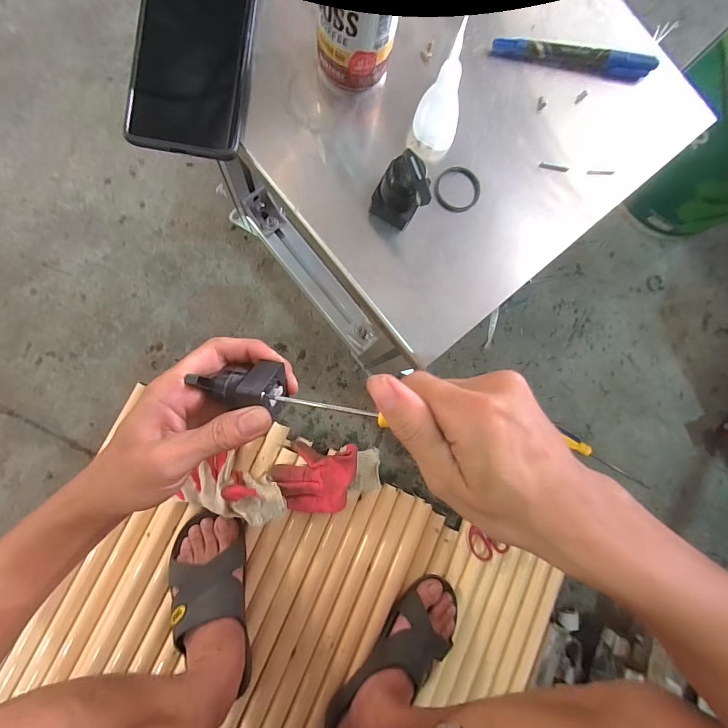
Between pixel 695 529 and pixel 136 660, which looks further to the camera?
pixel 695 529

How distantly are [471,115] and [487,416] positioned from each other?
9.97 inches

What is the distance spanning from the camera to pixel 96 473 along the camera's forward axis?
223 millimetres

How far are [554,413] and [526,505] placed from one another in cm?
56.2

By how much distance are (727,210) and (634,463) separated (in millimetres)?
445

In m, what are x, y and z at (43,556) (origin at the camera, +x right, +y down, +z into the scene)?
(-0.194, 0.116, 0.224)

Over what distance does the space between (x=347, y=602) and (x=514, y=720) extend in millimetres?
292

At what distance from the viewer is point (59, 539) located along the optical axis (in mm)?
225

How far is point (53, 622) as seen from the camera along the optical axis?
0.517m

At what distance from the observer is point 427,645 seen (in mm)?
532

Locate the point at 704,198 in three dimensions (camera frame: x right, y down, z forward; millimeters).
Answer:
(550, -266, 598)

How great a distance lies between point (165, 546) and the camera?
20.75 inches

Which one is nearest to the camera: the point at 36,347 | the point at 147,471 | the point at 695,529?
the point at 147,471

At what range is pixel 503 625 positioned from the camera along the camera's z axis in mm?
604

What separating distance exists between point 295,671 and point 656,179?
0.958 metres

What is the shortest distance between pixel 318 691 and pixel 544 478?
57.6 centimetres

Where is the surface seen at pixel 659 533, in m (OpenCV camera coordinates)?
(0.157, 0.090, 0.196)

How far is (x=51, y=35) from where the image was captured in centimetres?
63.2

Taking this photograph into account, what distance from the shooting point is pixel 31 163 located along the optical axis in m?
0.600

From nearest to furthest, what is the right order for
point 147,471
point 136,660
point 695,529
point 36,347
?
1. point 147,471
2. point 136,660
3. point 36,347
4. point 695,529

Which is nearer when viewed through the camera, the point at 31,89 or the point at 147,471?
the point at 147,471

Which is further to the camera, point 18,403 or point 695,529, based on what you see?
point 695,529

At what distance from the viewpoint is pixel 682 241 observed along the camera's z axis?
717mm
